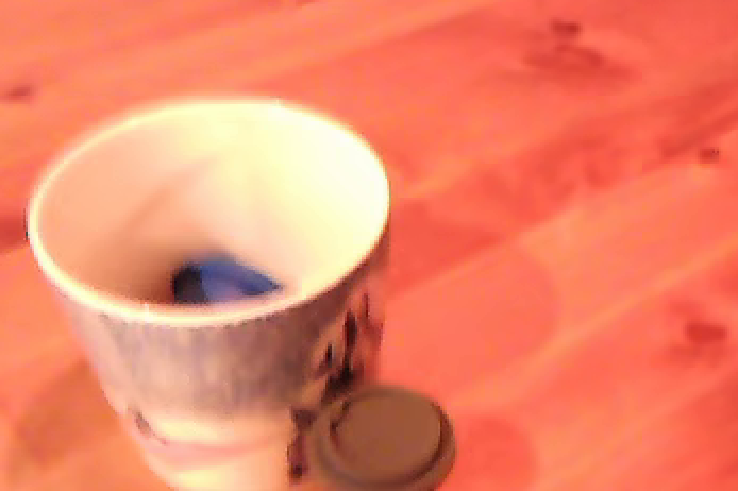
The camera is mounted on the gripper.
gripper opening for the cup at (266,183) ... 8 centimeters
